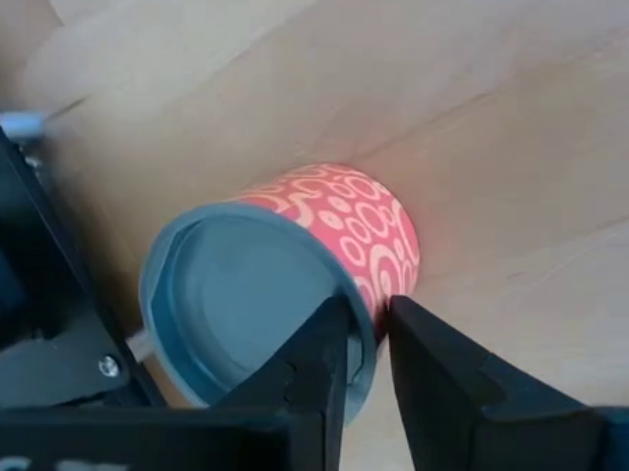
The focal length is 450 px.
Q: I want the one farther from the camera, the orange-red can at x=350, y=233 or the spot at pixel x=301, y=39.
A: The spot at pixel x=301, y=39 is further away.
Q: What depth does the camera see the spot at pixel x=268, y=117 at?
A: The depth is 15.2 centimetres.
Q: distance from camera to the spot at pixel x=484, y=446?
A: It's about 5.4 centimetres away.
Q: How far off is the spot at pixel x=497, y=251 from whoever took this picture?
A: 13.7 centimetres from the camera.
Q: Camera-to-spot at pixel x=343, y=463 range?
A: Estimated at 18.9 centimetres.
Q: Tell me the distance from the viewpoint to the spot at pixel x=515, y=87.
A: The spot at pixel x=515, y=87 sits about 12.1 centimetres away.
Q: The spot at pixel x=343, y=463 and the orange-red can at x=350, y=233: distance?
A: ~12.5 centimetres
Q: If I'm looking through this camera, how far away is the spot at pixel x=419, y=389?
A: 7.9 centimetres or so.
